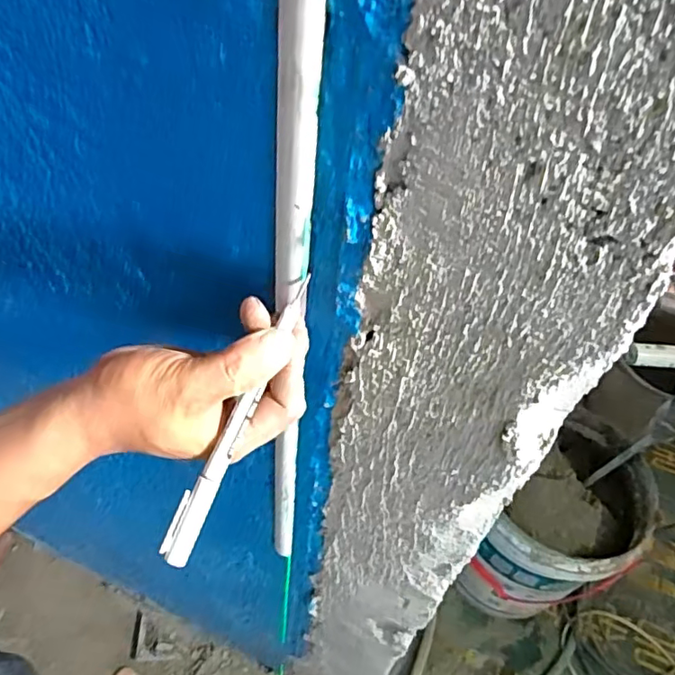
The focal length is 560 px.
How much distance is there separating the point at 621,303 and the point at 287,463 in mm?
308

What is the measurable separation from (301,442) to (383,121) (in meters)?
0.264

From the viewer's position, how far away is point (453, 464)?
37.0 cm

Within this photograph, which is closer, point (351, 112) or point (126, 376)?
point (351, 112)

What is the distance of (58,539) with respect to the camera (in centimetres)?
111.7

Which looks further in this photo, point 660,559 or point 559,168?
point 660,559

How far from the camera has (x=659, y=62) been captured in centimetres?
18.7

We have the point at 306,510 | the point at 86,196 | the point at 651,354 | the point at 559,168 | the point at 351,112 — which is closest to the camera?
the point at 559,168

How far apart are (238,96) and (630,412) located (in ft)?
4.164

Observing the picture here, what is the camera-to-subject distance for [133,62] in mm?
277

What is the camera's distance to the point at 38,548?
1200 millimetres

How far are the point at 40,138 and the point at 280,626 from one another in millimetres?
754

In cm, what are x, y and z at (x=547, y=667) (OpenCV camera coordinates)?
(40.2, 63.2, 104.3)

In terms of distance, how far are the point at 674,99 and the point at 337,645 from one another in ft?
2.526

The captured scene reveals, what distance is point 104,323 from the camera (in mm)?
441

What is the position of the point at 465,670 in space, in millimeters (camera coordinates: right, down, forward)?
(245, 635, 1040)

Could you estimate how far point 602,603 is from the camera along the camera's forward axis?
1.147 meters

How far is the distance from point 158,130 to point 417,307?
0.163 metres

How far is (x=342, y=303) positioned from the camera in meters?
0.315

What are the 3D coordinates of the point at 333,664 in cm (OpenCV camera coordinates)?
(-0.6, 50.2, 83.7)

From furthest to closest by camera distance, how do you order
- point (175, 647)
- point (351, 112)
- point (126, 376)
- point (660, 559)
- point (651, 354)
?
point (660, 559), point (175, 647), point (651, 354), point (126, 376), point (351, 112)

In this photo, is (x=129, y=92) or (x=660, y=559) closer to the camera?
(x=129, y=92)

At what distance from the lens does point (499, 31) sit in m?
0.200
